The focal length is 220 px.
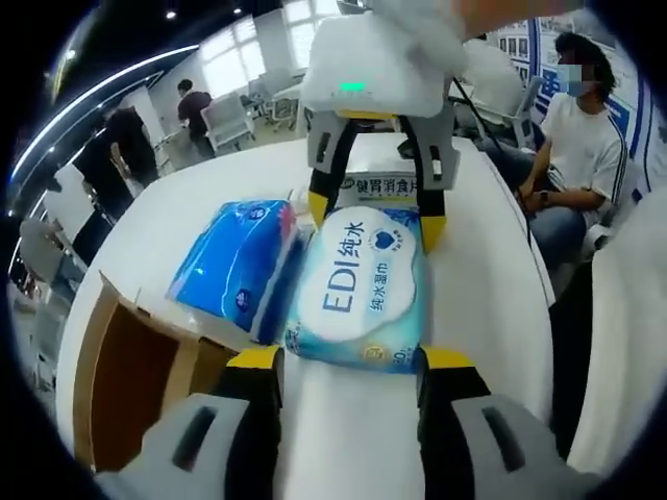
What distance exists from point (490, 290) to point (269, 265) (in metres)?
0.211

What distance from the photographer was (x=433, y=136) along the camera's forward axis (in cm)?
12.6

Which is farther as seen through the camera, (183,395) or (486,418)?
(183,395)

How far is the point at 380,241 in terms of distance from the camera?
0.520 feet

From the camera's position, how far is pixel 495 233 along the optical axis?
0.222 metres

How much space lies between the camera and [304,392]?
0.493 feet

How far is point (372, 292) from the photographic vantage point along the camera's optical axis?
13.6 centimetres

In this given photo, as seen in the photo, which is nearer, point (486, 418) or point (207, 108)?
point (486, 418)

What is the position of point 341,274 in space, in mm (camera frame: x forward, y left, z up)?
(146, 3, -14)

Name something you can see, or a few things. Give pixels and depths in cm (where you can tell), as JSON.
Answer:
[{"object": "seated person", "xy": [578, 135]}, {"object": "blue tissue pack", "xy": [235, 266], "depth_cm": 16.3}, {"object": "cardboard box", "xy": [129, 365]}, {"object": "wipes pack", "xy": [360, 286], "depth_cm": 13.9}, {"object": "white tabletop", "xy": [490, 271], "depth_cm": 19.3}]

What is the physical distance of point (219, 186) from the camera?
401mm

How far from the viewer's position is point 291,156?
0.421 meters

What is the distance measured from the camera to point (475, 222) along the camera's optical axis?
238mm

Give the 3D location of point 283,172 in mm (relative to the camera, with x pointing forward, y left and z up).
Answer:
(378, 115, 151)

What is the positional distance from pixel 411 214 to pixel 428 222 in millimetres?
24

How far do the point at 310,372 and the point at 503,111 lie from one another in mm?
1616

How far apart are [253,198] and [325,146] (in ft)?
0.734

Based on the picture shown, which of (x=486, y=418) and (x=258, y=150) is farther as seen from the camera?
(x=258, y=150)
